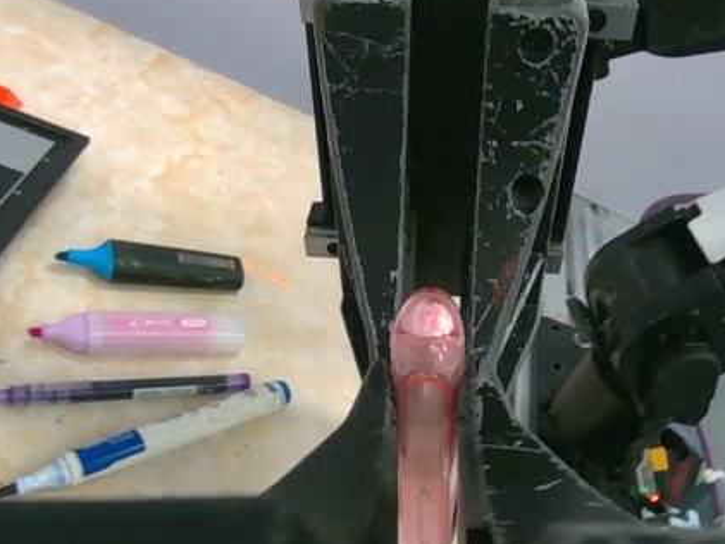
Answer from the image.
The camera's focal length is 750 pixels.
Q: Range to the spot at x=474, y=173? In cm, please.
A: Around 17.8 cm.
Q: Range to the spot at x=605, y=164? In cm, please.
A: Around 68.5 cm.
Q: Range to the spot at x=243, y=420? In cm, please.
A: Around 37.4 cm.
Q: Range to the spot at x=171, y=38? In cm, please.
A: Around 68.7 cm.
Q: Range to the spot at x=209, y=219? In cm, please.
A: Around 48.9 cm.
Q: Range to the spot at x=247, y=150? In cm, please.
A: Around 56.3 cm.
